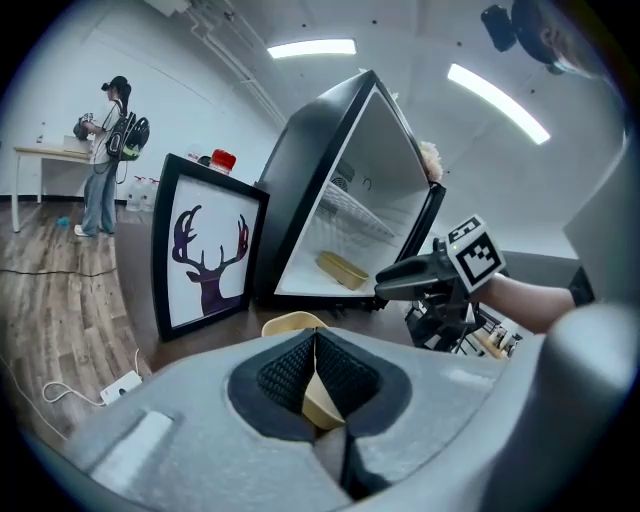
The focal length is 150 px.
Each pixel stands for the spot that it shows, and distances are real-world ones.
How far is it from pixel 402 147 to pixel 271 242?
1.270 feet

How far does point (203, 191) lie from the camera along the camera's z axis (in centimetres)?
13.4

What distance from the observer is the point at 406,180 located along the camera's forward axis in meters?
0.435

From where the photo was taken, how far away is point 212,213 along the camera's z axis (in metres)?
0.154

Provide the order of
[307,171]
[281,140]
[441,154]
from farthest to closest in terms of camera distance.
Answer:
[441,154], [281,140], [307,171]

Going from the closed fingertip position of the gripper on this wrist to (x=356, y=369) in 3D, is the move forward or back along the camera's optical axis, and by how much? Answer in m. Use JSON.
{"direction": "back", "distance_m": 0.051}

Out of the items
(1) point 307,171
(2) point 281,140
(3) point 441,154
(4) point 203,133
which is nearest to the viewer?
(1) point 307,171

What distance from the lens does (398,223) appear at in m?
0.479

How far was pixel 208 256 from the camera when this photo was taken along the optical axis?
0.540 feet

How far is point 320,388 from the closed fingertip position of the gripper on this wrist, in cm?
14.4

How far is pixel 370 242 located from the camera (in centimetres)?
54.3

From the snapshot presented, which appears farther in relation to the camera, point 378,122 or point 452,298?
point 378,122

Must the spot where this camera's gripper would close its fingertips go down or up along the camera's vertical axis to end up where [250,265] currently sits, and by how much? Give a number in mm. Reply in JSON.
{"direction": "up", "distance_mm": 34}

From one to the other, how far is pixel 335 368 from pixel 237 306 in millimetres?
217

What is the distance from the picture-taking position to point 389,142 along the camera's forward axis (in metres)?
0.307

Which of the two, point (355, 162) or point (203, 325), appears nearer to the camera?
point (203, 325)

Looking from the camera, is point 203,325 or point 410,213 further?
point 410,213

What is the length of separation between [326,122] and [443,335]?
1.655 meters

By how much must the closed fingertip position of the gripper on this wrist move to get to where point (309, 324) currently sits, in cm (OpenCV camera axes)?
(-2.3, 7.2, 14.2)

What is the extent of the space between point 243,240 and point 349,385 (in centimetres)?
21.5

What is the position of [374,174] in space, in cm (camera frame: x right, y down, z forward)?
(21.1, -29.7, 50.6)

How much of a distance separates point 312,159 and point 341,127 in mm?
67

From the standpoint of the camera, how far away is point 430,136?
2244mm

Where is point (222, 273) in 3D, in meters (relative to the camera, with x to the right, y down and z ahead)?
(-0.134, 0.028, 0.191)

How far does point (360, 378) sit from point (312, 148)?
0.960 ft

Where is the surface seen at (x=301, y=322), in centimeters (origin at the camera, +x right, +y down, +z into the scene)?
(-2.9, 12.1, 25.2)

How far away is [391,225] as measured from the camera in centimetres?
49.7
